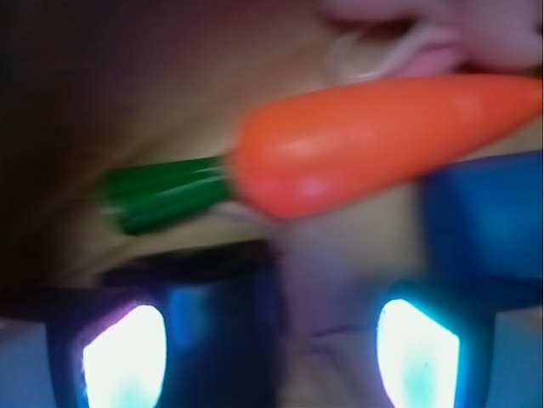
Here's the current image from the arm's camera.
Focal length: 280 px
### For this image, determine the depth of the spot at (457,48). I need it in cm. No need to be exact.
8

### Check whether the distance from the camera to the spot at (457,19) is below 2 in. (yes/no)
No

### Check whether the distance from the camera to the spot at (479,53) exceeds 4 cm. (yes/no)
Yes

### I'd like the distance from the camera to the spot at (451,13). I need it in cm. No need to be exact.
7

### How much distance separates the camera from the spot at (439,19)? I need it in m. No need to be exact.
0.08

